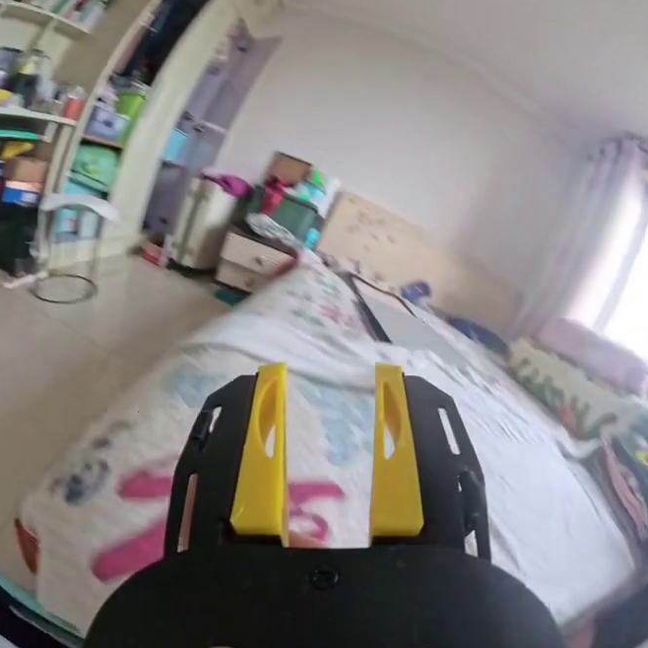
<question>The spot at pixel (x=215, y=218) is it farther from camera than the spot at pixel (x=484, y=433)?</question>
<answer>yes</answer>
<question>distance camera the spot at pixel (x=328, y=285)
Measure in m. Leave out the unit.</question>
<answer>1.50</answer>
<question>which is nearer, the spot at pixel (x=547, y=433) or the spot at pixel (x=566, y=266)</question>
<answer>spot at pixel (x=547, y=433)</answer>
